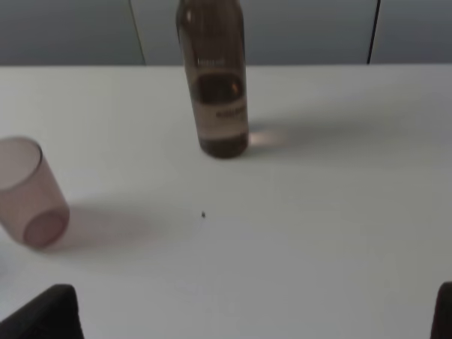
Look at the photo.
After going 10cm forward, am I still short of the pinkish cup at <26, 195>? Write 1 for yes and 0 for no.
1
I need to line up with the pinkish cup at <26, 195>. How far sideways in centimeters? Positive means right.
-18.3
